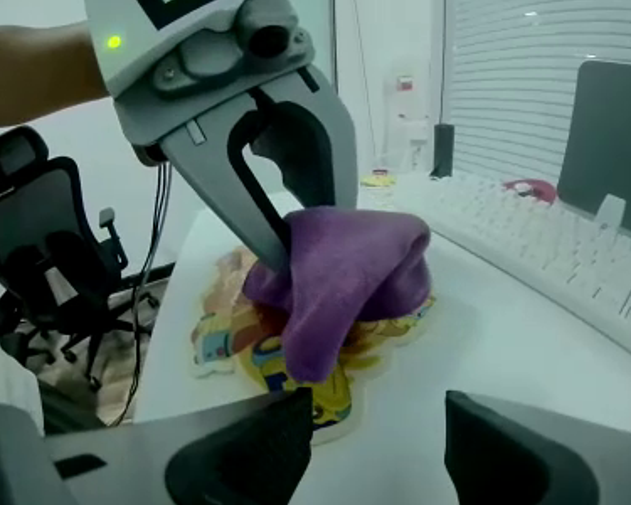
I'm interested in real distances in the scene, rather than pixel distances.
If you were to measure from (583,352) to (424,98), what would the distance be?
1794 mm

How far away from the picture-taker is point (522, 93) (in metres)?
0.357

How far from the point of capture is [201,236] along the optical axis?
1.186 feet

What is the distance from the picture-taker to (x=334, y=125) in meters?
0.145

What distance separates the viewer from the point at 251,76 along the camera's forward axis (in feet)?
0.433

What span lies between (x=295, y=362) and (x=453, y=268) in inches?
6.94

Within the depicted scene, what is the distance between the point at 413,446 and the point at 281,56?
0.216 m

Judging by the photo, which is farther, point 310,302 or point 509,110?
point 509,110

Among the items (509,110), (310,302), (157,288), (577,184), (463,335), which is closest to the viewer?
(310,302)

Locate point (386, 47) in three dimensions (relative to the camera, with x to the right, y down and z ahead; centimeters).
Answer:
(42.4, -144.4, 147.7)

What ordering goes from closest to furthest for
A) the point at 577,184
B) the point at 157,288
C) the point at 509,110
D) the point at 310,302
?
the point at 310,302
the point at 577,184
the point at 509,110
the point at 157,288

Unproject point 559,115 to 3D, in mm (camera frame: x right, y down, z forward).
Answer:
(418, -261, 296)

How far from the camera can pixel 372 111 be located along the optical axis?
1.721m

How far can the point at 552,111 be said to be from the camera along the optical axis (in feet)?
1.007

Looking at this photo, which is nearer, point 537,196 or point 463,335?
point 463,335

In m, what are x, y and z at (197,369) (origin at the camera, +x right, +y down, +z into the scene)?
(-0.080, 0.075, 0.156)

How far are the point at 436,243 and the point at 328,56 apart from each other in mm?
1522

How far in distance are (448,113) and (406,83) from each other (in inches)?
48.91

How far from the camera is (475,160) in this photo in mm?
530

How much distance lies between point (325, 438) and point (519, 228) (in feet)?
0.819

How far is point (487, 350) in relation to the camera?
130 mm

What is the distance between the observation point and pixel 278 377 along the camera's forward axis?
0.143 m
